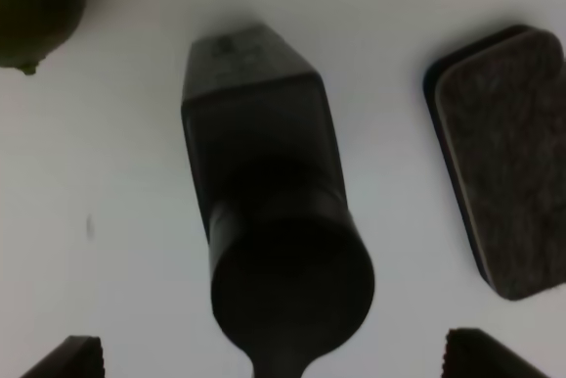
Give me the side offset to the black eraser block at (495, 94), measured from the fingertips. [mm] Right 90 millimetres
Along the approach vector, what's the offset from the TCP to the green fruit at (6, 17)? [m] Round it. 0.07 metres
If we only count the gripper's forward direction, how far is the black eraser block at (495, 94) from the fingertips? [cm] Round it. 13 centimetres
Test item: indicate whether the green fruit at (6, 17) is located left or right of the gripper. Left
